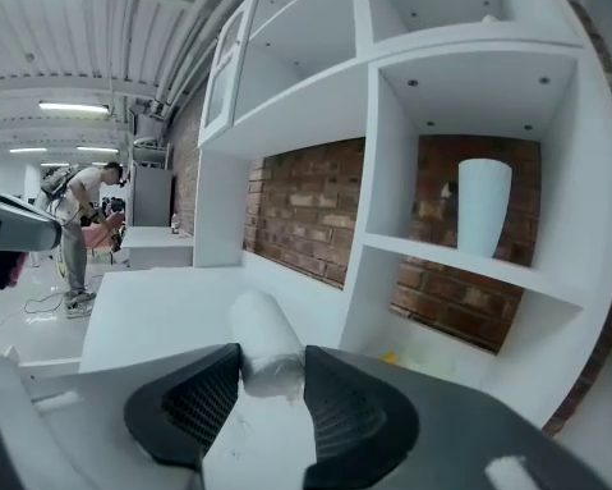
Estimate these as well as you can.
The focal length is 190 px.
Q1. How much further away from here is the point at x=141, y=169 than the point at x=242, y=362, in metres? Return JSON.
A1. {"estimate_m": 1.76}

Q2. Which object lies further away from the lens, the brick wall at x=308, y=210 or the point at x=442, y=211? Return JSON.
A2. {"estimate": "brick wall at x=308, y=210"}

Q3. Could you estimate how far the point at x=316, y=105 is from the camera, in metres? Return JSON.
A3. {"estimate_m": 0.36}

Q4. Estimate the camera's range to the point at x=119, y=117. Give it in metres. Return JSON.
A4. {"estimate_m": 2.42}

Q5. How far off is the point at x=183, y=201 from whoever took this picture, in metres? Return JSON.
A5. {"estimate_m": 1.91}

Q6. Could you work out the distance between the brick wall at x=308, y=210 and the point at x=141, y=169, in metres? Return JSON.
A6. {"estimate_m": 2.52}

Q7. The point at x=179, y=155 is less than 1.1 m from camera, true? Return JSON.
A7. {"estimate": false}

